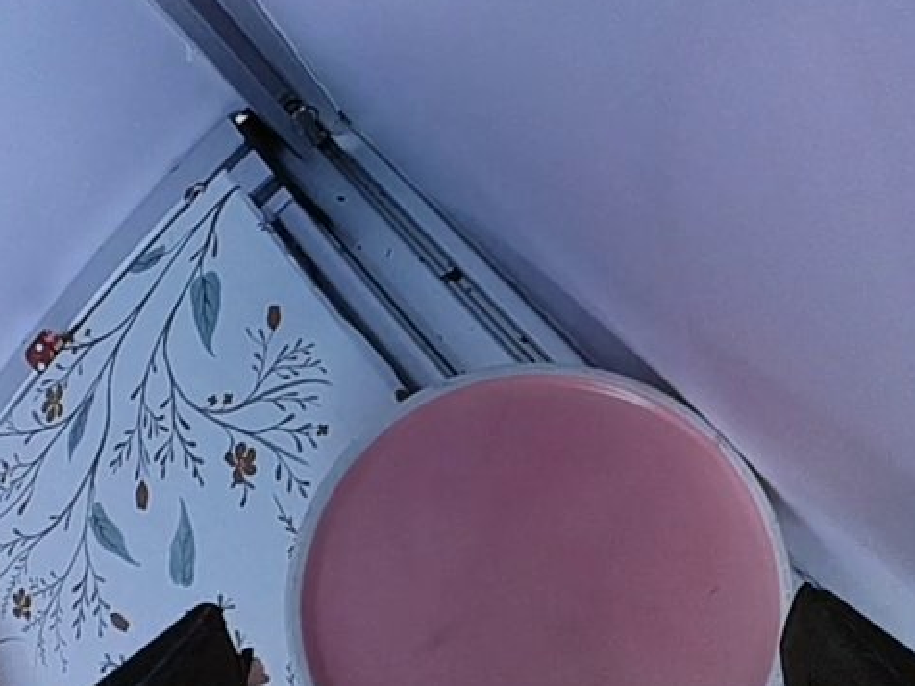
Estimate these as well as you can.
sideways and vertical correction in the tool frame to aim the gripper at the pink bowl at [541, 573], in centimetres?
Move 0.7 cm right and 3.2 cm down.
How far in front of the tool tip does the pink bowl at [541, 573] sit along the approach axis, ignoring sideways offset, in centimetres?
About 4.4 cm, forward only.
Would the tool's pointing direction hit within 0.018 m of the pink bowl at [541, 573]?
No.
